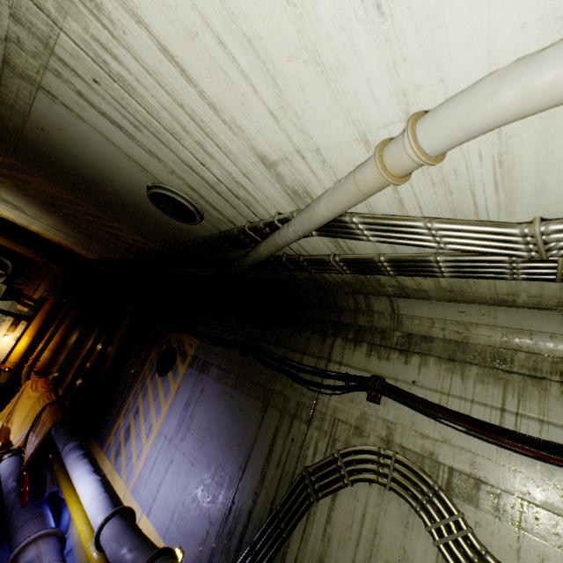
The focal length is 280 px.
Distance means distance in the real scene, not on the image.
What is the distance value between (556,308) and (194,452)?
6.43 metres

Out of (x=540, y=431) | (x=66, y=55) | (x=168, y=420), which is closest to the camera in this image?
(x=66, y=55)

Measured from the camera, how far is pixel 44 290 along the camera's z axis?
11.4 meters

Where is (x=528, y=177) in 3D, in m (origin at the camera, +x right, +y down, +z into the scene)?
(1.62, -0.69, 1.85)

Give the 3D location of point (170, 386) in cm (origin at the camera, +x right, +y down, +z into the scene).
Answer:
(-290, 274, 735)

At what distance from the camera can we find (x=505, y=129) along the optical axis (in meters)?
1.64

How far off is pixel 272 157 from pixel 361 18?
1.23 meters

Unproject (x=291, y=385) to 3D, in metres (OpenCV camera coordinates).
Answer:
(0.19, 1.93, 5.21)

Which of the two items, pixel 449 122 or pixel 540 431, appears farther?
pixel 540 431

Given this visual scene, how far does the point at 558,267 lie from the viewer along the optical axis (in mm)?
2336

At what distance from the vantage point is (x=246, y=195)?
324 cm

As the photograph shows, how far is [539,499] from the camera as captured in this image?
2.88m

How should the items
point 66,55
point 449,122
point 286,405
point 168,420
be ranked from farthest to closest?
1. point 168,420
2. point 286,405
3. point 66,55
4. point 449,122

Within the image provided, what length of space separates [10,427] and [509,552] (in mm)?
12564

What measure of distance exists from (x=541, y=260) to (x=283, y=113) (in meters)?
2.42

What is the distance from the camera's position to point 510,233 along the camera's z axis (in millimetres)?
2148

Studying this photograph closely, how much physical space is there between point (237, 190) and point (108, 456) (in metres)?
8.26

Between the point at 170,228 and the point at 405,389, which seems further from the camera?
the point at 170,228

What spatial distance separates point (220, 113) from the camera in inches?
89.4

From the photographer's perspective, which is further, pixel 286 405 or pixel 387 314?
pixel 286 405

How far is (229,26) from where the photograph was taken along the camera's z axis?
65.2 inches

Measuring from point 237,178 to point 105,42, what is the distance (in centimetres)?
140

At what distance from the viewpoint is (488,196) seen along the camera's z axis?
2096 millimetres
